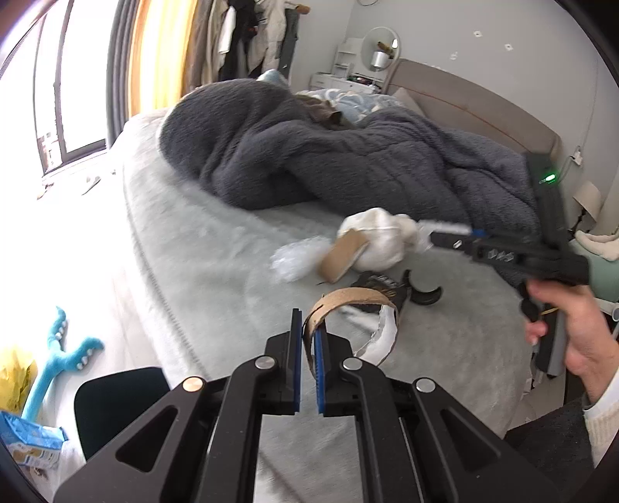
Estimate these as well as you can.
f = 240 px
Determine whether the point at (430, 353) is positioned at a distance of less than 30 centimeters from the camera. Yep.
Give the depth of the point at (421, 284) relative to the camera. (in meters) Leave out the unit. 0.268
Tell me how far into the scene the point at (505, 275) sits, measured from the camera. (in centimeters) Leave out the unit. 32.0
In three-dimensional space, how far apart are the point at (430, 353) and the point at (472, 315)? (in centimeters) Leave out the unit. 10.4
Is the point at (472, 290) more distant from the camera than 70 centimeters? Nope.
